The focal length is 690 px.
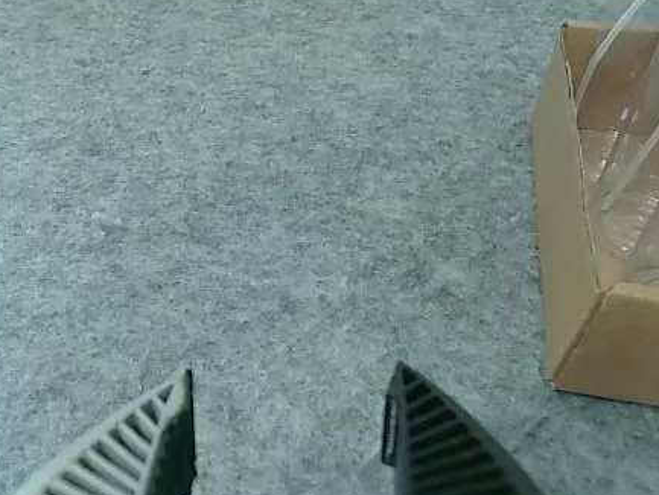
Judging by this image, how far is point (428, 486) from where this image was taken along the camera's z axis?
0.103 meters

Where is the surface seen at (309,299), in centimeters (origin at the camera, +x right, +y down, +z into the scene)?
(-0.8, 2.1, 28.1)

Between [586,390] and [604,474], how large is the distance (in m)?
0.029

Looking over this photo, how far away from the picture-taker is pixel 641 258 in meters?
0.289

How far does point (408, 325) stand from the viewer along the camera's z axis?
273 mm

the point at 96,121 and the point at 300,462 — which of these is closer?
the point at 300,462

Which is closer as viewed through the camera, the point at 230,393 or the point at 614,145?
the point at 230,393

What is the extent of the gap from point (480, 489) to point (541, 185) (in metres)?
0.246

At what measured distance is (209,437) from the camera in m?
0.238

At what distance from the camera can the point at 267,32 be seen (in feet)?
1.397

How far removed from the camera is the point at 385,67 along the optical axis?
401mm

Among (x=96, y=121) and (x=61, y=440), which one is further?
(x=96, y=121)

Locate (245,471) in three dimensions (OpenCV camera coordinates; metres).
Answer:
(-0.028, 0.076, 0.229)

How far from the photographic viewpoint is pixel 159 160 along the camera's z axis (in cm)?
34.0

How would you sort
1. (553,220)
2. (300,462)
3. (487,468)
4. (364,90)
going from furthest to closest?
(364,90), (553,220), (300,462), (487,468)

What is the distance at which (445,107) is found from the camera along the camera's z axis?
37.5cm

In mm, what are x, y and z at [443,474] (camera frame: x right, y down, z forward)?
(17, 35, 105)

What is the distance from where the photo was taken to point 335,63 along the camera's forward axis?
403mm

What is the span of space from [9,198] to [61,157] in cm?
3.5

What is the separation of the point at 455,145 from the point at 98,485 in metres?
0.291

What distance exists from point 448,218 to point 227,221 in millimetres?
100

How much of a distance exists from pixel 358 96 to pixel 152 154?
116 millimetres

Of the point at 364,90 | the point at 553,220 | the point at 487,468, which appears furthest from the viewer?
the point at 364,90
